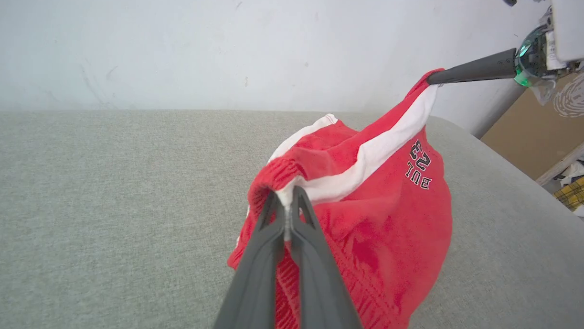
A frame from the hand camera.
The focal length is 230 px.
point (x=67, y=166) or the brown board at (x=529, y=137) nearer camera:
Point (x=67, y=166)
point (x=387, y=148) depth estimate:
9 in
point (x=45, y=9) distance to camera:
12 in
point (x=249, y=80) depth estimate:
19 in
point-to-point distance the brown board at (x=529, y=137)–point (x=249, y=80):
39 in
